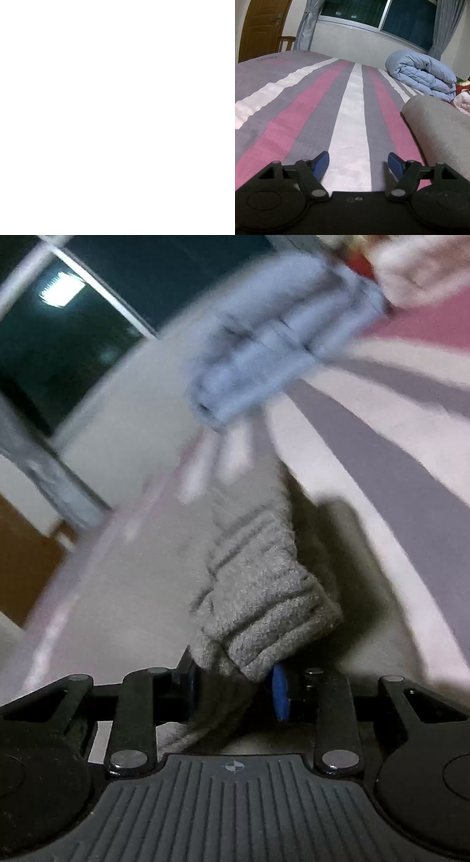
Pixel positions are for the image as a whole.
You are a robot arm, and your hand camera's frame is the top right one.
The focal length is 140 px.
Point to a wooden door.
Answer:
(260, 27)

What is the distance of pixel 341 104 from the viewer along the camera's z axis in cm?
29.7

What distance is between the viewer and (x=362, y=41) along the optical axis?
1461 mm

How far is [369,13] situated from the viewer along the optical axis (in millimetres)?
1313

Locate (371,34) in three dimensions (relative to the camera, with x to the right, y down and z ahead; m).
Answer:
(0.212, -1.029, 1.418)

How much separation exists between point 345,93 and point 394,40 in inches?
60.53

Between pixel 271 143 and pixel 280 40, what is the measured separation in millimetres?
1806

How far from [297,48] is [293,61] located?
0.972 m

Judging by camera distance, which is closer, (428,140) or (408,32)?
(428,140)

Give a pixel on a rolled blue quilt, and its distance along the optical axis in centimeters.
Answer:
(420, 75), 78.4 centimeters

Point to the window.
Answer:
(380, 14)

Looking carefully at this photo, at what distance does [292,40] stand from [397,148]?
174.3cm

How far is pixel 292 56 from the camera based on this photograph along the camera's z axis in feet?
2.393

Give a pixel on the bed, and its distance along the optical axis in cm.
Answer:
(272, 111), 20.8 cm

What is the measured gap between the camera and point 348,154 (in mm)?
171

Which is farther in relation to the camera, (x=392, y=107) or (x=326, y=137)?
(x=392, y=107)

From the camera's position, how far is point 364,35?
1.422 meters

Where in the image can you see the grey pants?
(449, 136)

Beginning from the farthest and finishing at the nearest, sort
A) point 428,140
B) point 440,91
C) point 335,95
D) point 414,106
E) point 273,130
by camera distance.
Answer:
point 440,91
point 335,95
point 414,106
point 428,140
point 273,130

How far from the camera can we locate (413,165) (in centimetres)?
9.1

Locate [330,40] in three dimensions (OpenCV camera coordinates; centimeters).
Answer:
(-28.3, -94.6, 144.2)

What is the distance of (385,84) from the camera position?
1.935 ft
